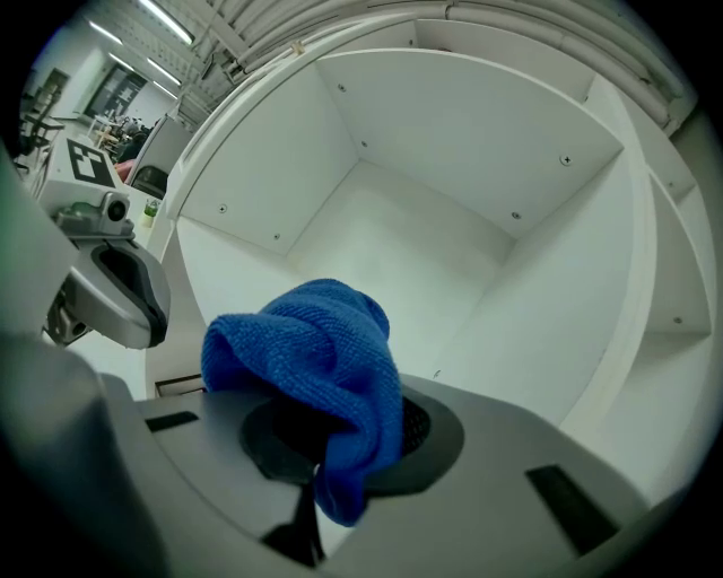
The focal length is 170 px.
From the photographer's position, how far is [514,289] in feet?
0.530

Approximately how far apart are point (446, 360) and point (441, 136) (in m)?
0.316

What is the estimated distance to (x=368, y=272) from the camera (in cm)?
32.4

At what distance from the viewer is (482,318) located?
20.0cm

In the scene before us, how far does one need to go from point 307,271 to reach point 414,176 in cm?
30.0

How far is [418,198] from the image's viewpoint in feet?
1.010

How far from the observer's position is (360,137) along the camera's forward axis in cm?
28.2

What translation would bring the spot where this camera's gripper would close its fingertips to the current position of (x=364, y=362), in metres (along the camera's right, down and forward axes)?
(0.009, -0.023, -0.044)

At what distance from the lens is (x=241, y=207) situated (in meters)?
0.235

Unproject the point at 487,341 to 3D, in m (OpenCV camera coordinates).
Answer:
(0.136, 0.061, 0.152)

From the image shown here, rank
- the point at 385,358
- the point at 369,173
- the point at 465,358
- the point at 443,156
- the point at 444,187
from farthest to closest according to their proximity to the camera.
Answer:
the point at 369,173
the point at 444,187
the point at 443,156
the point at 465,358
the point at 385,358

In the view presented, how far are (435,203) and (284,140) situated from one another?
29.1 cm

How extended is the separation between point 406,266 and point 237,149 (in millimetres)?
329

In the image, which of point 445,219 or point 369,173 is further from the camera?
point 369,173

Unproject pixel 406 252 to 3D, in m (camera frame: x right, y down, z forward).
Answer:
(0.085, -0.059, 0.305)

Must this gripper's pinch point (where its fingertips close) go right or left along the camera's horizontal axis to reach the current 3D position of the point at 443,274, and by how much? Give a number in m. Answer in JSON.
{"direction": "right", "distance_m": 0.152}

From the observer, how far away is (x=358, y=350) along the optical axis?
0.063 metres

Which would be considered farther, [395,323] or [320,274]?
[320,274]

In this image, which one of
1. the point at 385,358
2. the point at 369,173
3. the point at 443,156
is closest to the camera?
the point at 385,358

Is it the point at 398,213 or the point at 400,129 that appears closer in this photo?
the point at 400,129

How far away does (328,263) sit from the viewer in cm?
35.4

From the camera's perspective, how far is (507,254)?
0.791 ft

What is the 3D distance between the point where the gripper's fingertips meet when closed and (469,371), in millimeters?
128

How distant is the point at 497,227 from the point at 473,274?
103 millimetres

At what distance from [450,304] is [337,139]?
38.3cm

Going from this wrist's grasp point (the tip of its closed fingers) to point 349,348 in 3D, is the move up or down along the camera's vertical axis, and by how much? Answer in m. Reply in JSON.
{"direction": "up", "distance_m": 0.028}

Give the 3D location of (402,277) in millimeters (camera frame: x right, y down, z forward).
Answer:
(77, -13, 303)
